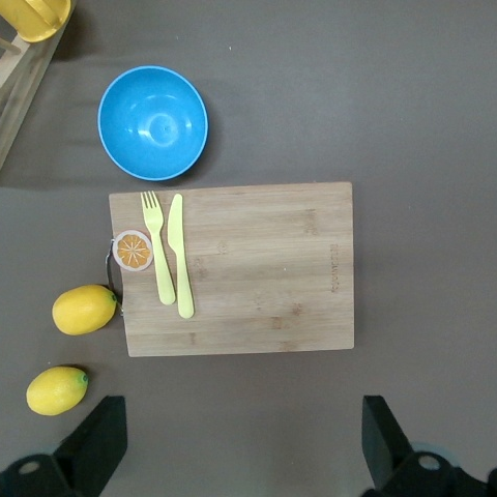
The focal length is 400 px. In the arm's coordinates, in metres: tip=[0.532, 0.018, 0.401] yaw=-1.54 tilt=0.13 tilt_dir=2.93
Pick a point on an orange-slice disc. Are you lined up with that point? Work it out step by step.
Orange-slice disc: at (133, 247)
Spot straight below the gripper: (271, 236)
Gap right in the image ≈ -0.191 m
Gap up in the image ≈ -0.011 m
Image right, in the arm's axes = (cos(yaw), sin(yaw)) = (cos(-1.54), sin(-1.54)) = (0.031, -1.000)
Image up, in the arm's axes = (-sin(yaw), cos(yaw)) = (1.000, 0.031)
Move = gap right * image right + gap up * image up = -0.191 * (0.031, -1.000) + (-0.011) * (1.000, 0.031) = (-0.017, 0.191) m
New position = tip + move = (0.532, 0.018) + (-0.017, 0.191) = (0.515, 0.209) m
Length of the move = sqrt((-0.017)^2 + 0.191^2) = 0.192 m
Lined up (within 0.02 m)? 0.192 >= 0.02, so no
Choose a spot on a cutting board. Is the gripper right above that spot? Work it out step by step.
Cutting board: at (270, 247)
Spot straight below the gripper: (271, 236)
Gap right in the image ≈ -0.001 m
Gap up in the image ≈ -0.015 m
Image right, in the arm's axes = (cos(yaw), sin(yaw)) = (cos(-1.54), sin(-1.54)) = (0.031, -1.000)
Image up, in the arm's axes = (-sin(yaw), cos(yaw)) = (1.000, 0.031)
Move = gap right * image right + gap up * image up = -0.001 * (0.031, -1.000) + (-0.015) * (1.000, 0.031) = (-0.015, 0.001) m
New position = tip + move = (0.532, 0.018) + (-0.015, 0.001) = (0.517, 0.019) m
Length of the move = sqrt((-0.015)^2 + 0.001^2) = 0.015 m
Lined up (within 0.02 m)? 0.015 < 0.02, so yes
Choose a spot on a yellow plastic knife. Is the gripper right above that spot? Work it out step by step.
Yellow plastic knife: at (176, 228)
Spot straight below the gripper: (271, 236)
Gap right in the image ≈ -0.129 m
Gap up in the image ≈ 0.015 m
Image right, in the arm's axes = (cos(yaw), sin(yaw)) = (cos(-1.54), sin(-1.54)) = (0.031, -1.000)
Image up, in the arm's axes = (-sin(yaw), cos(yaw)) = (1.000, 0.031)
Move = gap right * image right + gap up * image up = -0.129 * (0.031, -1.000) + 0.015 * (1.000, 0.031) = (0.011, 0.129) m
New position = tip + move = (0.532, 0.018) + (0.011, 0.129) = (0.543, 0.147) m
Length of the move = sqrt(0.011^2 + 0.129^2) = 0.129 m
Lined up (within 0.02 m)? 0.129 >= 0.02, so no
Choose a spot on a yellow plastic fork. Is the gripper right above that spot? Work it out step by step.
Yellow plastic fork: at (153, 214)
Spot straight below the gripper: (271, 236)
Gap right in the image ≈ -0.158 m
Gap up in the image ≈ 0.034 m
Image right, in the arm's axes = (cos(yaw), sin(yaw)) = (cos(-1.54), sin(-1.54)) = (0.031, -1.000)
Image up, in the arm's axes = (-sin(yaw), cos(yaw)) = (1.000, 0.031)
Move = gap right * image right + gap up * image up = -0.158 * (0.031, -1.000) + 0.034 * (1.000, 0.031) = (0.029, 0.159) m
New position = tip + move = (0.532, 0.018) + (0.029, 0.159) = (0.561, 0.177) m
Length of the move = sqrt(0.029^2 + 0.159^2) = 0.162 m
Lined up (within 0.02 m)? 0.162 >= 0.02, so no
